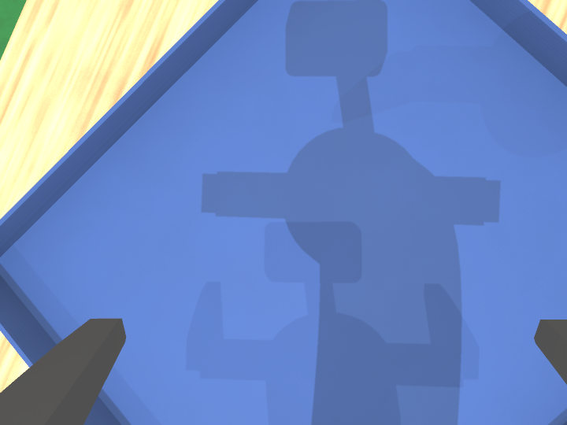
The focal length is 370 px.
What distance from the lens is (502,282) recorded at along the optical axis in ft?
0.633

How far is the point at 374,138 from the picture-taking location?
20.4cm

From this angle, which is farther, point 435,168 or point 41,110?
point 41,110

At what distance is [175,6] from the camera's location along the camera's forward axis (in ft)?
0.733

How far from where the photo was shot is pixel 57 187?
0.701 feet

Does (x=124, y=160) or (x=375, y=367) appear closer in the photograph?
(x=375, y=367)

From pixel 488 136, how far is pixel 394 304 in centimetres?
10.4

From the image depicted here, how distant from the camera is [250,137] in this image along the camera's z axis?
0.212 metres

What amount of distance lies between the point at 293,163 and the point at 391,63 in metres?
0.078

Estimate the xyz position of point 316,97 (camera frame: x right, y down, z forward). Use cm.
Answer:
(1.9, -6.6, 20.8)

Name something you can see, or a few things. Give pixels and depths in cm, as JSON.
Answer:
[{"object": "tray", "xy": [315, 221], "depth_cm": 20.5}]

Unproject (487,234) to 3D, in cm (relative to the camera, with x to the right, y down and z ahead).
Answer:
(10.9, 1.2, 19.5)

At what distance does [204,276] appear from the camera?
21.1 centimetres

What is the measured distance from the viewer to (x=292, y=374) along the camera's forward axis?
20.3cm

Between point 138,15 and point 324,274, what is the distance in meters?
0.193

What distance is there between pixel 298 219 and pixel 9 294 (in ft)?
0.585

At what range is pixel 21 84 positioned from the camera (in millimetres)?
233

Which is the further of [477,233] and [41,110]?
[41,110]
